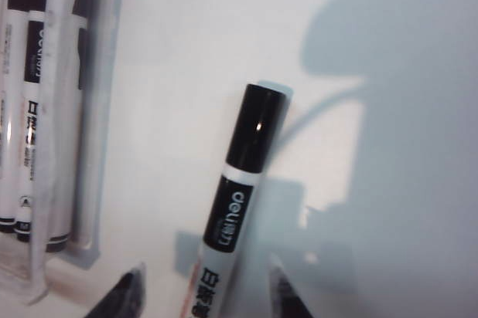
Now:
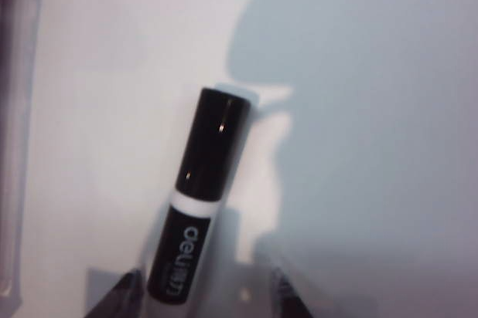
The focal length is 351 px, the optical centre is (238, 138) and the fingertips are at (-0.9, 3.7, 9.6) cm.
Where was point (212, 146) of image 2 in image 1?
[254, 130]
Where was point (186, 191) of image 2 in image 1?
[234, 164]
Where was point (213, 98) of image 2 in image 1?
[255, 92]
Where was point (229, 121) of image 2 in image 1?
[268, 111]
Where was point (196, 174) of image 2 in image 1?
[241, 151]
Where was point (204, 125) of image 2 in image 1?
[248, 113]
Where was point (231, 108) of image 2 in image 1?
[270, 100]
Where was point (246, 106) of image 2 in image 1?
[282, 99]
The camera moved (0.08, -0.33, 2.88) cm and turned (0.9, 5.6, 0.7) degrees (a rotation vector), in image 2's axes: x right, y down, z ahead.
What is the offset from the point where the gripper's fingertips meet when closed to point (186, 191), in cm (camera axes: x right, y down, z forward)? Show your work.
In image 1: (234, 164)
Lens distortion: small
Corrected for the turn = (234, 164) rotated by (-0.9, -5.6, -0.7) degrees = (200, 170)
Shift in y = 170 - 191 = -21 px
Pixels from centre = 170 - 138 = 32 px
Depth = (focal length · move down - pixels from centre · move ahead) / shift = (351 · (-0.33) - 32 · 2.88) / (-21) = (-115.83 - 92.16) / (-21) = -207.99 / (-21) = 9.9 cm
Right of the camera = (x - centre x) · depth / focal length = (186 - 238) · 9.9 / 351 = -1.5 cm
Down from the camera = (y - centre y) · depth / focal length = (191 - 138) · 9.9 / 351 = 1.5 cm
From the fingertips = (right, down, depth) - fingertips = (-1.5, 1.5, 9.9) - (-0.9, 3.7, 9.6) = (-0.6, -2.2, 0.3) cm
Would closing now pinch that exact spot? maybe
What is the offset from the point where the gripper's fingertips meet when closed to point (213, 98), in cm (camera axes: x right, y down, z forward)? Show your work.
In image 1: (255, 92)
Lens distortion: small
Corrected for the turn = (255, 92) rotated by (-0.9, -5.6, -0.7) degrees = (220, 98)
Shift in x = 220 - 213 = 7 px, too small to triangulate
Depth ≈ 9.6 cm
Right of the camera = (x - centre x) · depth / focal length = (213 - 238) · 9.6 / 351 = -0.7 cm
Down from the camera = (y - centre y) · depth / focal length = (98 - 138) · 9.6 / 351 = -1.1 cm
From the fingertips = (right, down, depth) - fingertips = (-0.7, -1.1, 9.6) - (-0.9, 3.7, 9.6) = (0.2, -4.8, 0.0) cm
Would closing now pinch that exact spot? no
